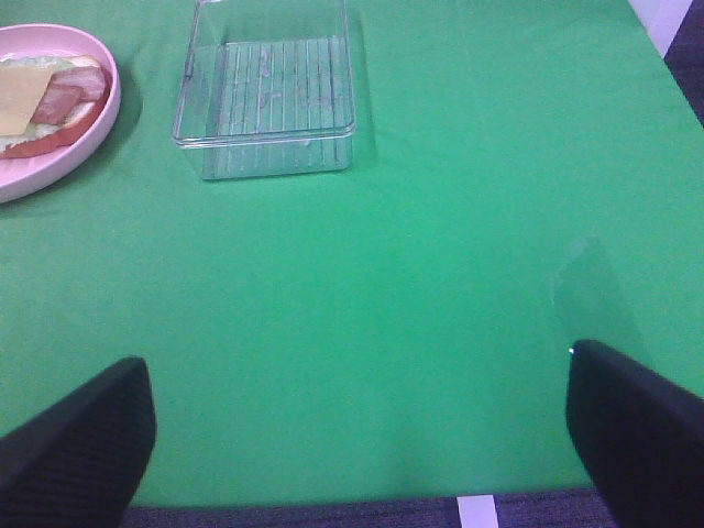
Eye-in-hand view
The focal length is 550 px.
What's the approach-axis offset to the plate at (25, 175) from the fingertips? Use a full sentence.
The remaining forward travel before the fingers are even with the plate at (25, 175) is 29.9 centimeters.
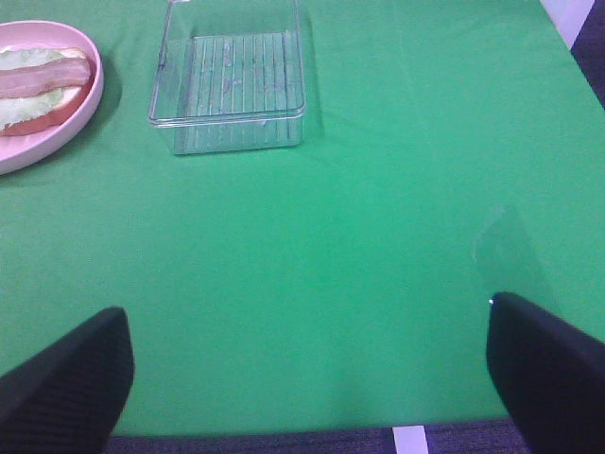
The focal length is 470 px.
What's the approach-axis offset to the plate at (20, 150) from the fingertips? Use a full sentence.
The remaining forward travel before the fingers are even with the plate at (20, 150) is 30.0 centimeters.
